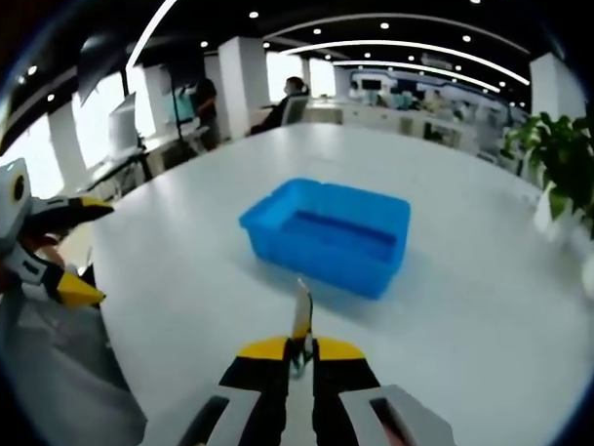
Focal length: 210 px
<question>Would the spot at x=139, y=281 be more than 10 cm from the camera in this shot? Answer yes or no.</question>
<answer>yes</answer>
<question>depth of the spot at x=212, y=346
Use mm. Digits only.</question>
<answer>154</answer>
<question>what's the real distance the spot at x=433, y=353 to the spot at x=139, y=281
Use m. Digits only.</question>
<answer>0.358</answer>
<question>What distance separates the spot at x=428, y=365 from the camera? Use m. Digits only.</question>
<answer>0.119</answer>
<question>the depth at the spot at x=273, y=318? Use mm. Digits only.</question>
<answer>179</answer>
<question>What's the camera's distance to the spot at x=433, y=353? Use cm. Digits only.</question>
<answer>12.6</answer>
